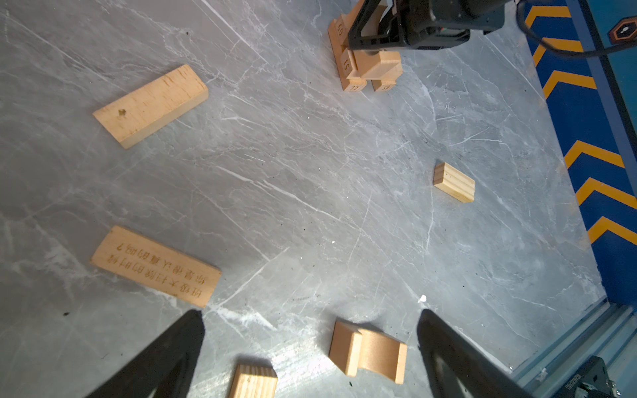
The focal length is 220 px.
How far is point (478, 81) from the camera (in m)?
0.383
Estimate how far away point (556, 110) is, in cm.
53.8
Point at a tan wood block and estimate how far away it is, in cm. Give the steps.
Pixel: (133, 116)
Endpoints: (109, 131), (198, 77)
Span in pixels = √((198 - 109)² + (131 - 77)²) = 104 px
Physical span ≈ 7.4 cm
Depth = focal length · physical span / span in pixels = 220 · 7.4 / 104 = 15.7 cm
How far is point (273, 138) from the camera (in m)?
0.215
